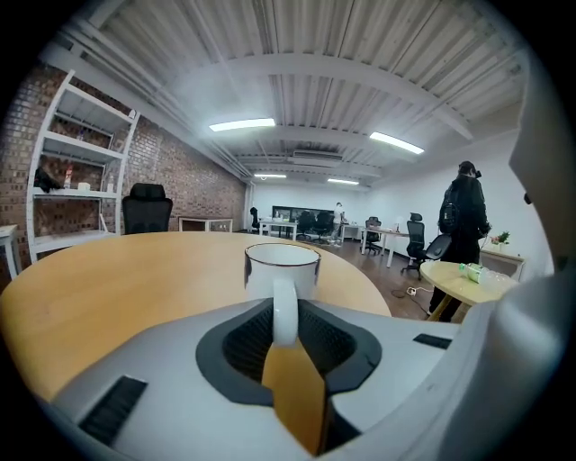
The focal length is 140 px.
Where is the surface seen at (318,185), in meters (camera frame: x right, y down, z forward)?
(1.300, -1.798, 5.491)

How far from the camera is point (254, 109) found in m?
2.07

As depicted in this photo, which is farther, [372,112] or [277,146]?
[277,146]

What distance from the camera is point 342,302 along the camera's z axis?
197 millimetres

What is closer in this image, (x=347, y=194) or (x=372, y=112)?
(x=372, y=112)

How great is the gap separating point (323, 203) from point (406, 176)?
3.21 meters

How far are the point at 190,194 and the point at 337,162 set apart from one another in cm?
386.4

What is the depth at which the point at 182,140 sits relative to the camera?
6.722ft

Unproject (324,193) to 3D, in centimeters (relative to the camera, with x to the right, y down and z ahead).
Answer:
(157.1, -150.3, 552.6)

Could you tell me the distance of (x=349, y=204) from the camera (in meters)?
5.53

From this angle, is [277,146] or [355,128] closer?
[355,128]

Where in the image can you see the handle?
(284,310)

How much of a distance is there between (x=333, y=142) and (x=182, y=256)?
3.26 m

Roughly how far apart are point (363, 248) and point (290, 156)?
11.493ft

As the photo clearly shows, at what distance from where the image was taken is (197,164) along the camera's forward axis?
8.965 feet

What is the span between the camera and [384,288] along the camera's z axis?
1575 mm

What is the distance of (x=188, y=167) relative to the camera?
8.075 ft

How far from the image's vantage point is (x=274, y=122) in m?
1.74
